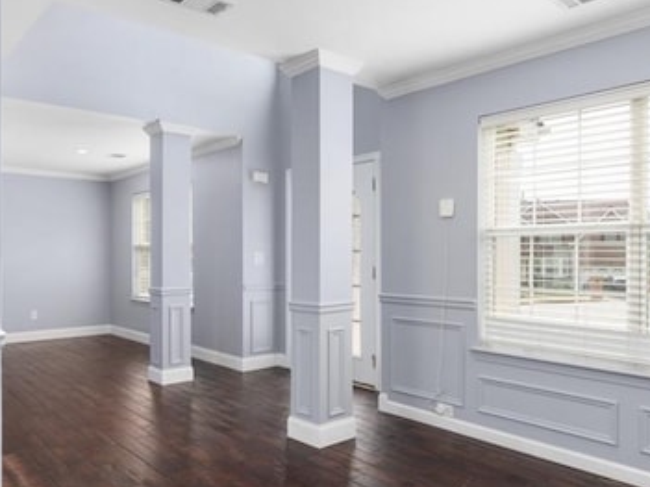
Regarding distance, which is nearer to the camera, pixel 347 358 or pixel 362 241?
pixel 347 358

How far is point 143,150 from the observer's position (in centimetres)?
714

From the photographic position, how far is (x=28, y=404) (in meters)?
4.86

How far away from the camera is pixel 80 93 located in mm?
5079

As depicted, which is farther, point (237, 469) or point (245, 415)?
point (245, 415)

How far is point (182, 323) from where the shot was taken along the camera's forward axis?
5.79m

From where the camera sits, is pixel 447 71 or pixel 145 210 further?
pixel 145 210

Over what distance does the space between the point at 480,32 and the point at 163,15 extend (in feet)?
5.94

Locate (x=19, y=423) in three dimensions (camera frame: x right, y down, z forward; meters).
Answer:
(-2.28, 1.34, 4.32)

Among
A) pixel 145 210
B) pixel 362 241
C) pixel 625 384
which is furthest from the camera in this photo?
pixel 145 210

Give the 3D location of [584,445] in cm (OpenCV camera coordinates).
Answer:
(151, 118, 341)

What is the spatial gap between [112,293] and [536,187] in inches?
287

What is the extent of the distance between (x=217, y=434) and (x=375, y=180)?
8.71 feet

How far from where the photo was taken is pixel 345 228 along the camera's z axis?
3985 millimetres

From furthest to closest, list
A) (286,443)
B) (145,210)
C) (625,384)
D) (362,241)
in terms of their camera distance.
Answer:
(145,210)
(362,241)
(286,443)
(625,384)

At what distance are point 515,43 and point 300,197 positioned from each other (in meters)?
1.65

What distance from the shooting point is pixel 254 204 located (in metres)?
6.45

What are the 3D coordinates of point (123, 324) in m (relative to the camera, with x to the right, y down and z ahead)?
(-3.08, 1.25, 8.90)

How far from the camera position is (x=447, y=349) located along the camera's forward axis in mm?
4190

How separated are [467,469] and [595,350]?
102cm

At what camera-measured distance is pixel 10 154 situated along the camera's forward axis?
7.33 metres

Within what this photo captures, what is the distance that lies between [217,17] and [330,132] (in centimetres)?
103

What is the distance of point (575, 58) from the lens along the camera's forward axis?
3.54 m
